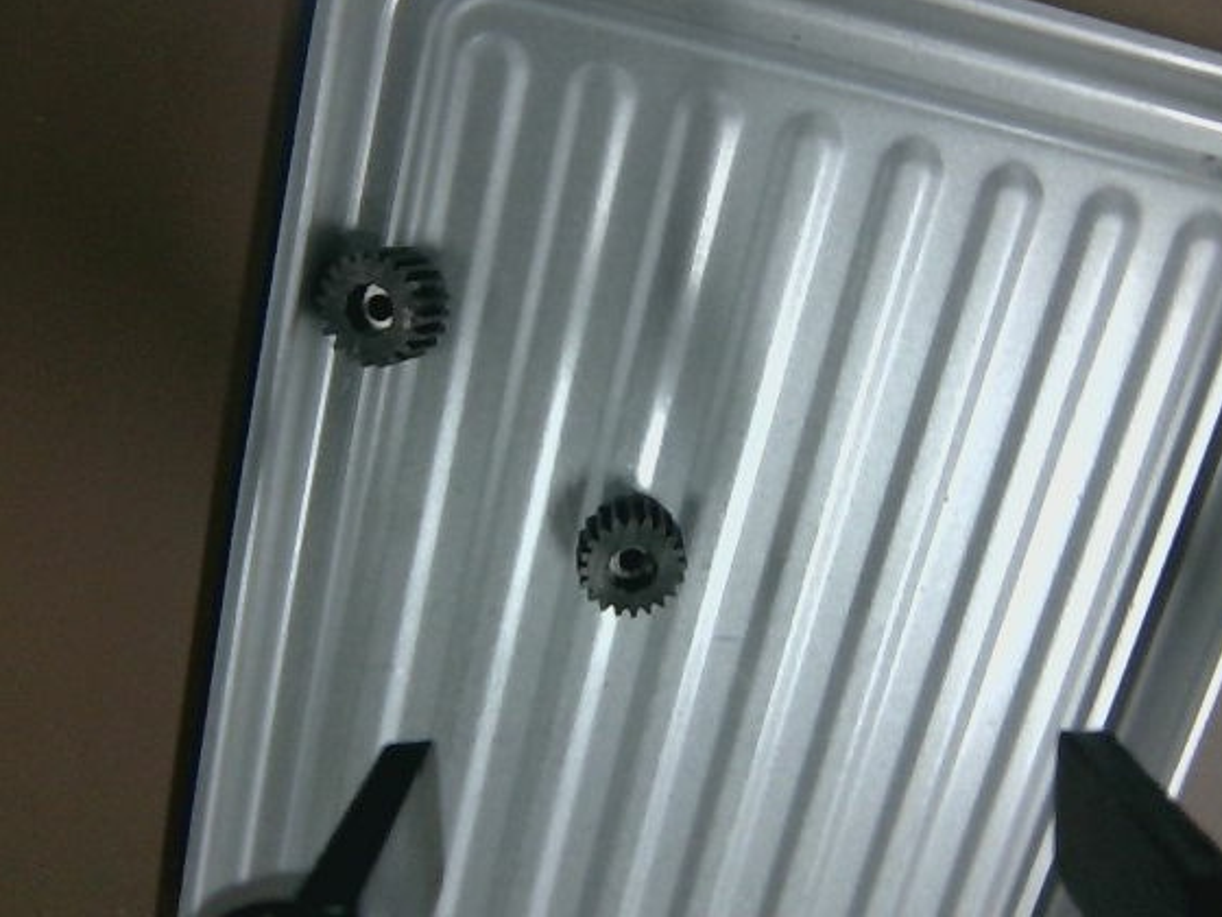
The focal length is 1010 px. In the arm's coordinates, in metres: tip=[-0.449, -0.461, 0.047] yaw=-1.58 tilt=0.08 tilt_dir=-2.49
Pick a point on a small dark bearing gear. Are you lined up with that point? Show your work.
Small dark bearing gear: at (629, 540)
Going straight down, the gripper lands at: (708, 621)
Error right in the picture ≈ -0.016 m
Error up in the picture ≈ 0.023 m
Picture right, in the arm's axes = (cos(yaw), sin(yaw)) = (cos(-1.58), sin(-1.58)) = (-0.009, -1.000)
Picture up, in the arm's axes = (-sin(yaw), cos(yaw)) = (1.000, -0.009)
Move = error right × picture right + error up × picture up = -0.016 × (-0.009, -1.000) + 0.023 × (1.000, -0.009) = (0.023, 0.016) m
Target = tip + move = (-0.449, -0.461) + (0.023, 0.016) = (-0.426, -0.445) m
Distance to move = √(0.023² + 0.016²) = 0.028 m
Lined up (within 0.02 m)? 0.028 ≥ 0.02, so no
